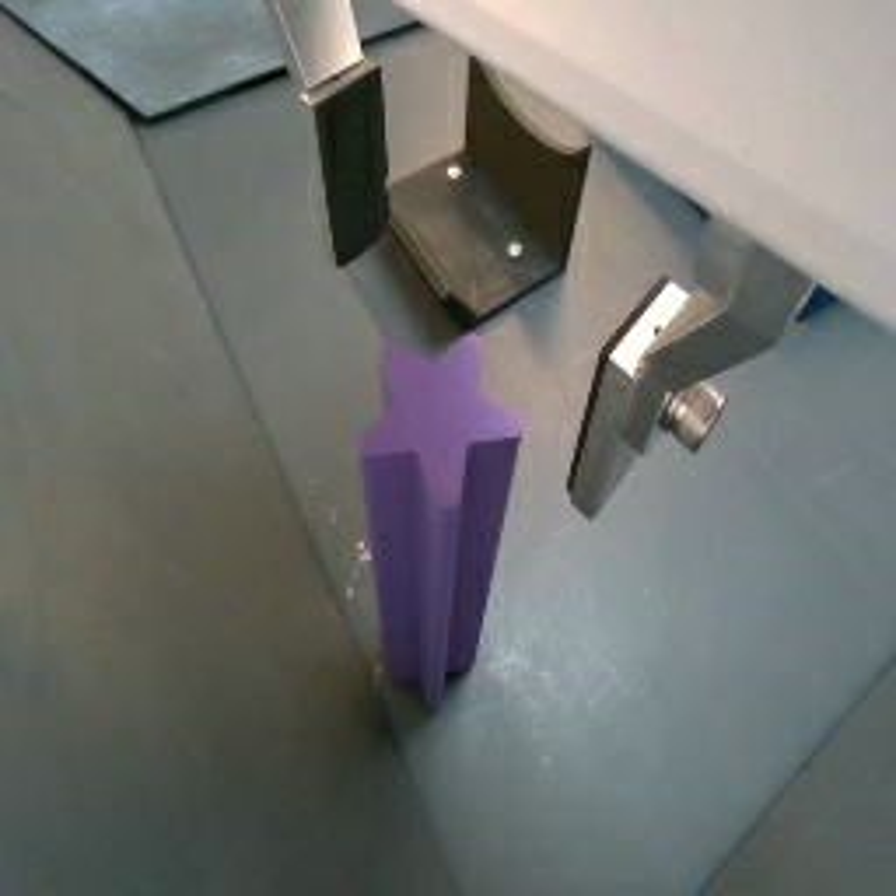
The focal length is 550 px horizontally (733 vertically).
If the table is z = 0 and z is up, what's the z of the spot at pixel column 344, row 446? Its height is 0.0 cm.
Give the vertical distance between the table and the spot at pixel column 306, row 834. It's 5.0 cm up.
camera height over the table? The camera is at 26.6 cm.
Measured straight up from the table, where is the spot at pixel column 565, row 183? Its height is 5.1 cm.
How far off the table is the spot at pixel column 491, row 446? Its height is 14.6 cm.
